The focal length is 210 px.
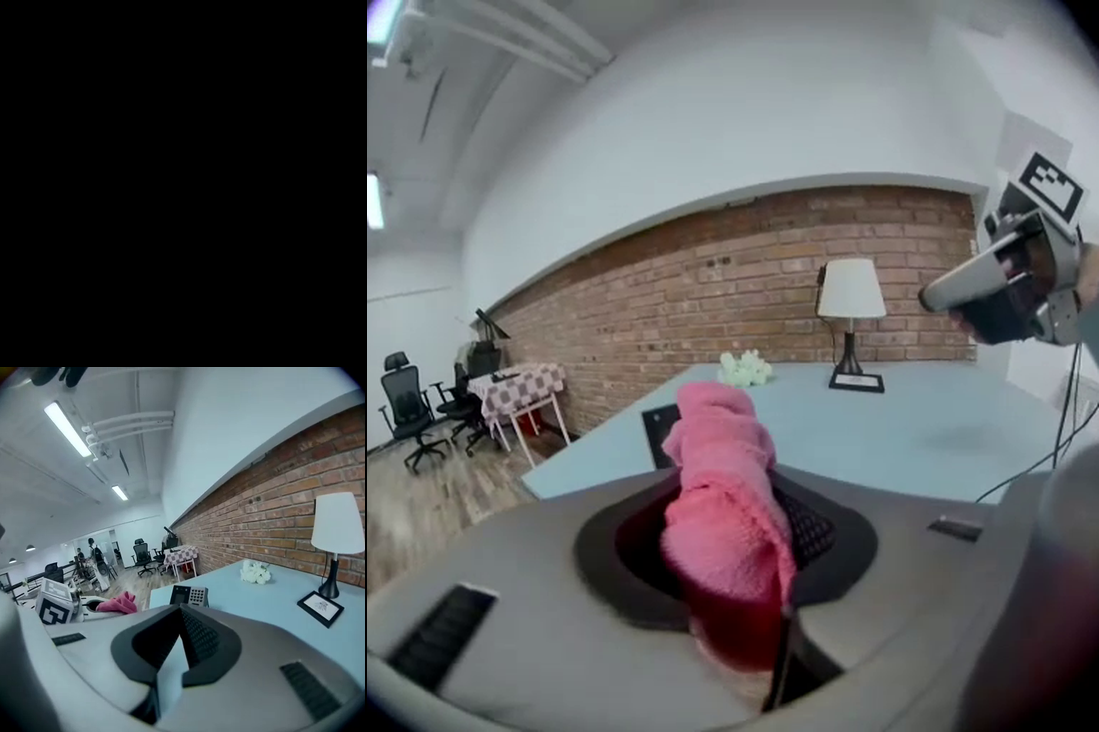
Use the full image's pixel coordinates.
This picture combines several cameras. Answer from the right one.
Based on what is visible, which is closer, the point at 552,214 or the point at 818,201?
the point at 818,201

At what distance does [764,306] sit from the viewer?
85.0 centimetres

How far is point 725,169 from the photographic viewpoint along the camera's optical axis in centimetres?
60.2

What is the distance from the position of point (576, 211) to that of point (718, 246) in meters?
0.829

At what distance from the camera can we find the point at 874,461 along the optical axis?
30.5 centimetres

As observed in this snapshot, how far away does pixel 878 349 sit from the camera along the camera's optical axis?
0.768 m

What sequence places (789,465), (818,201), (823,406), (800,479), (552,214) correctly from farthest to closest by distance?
(552,214)
(818,201)
(823,406)
(789,465)
(800,479)

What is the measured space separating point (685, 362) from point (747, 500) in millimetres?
989

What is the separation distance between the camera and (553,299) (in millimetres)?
1211

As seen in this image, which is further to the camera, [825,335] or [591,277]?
[591,277]

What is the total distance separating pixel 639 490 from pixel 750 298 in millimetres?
855

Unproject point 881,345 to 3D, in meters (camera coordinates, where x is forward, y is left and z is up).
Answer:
(0.758, -0.582, 0.077)

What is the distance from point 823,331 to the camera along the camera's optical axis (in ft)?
2.662

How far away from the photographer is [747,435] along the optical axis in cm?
10.4

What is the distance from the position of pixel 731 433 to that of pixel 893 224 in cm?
96.8

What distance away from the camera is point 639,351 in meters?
1.092

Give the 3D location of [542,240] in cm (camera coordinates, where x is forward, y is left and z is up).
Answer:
(93.9, 119.6, 80.2)
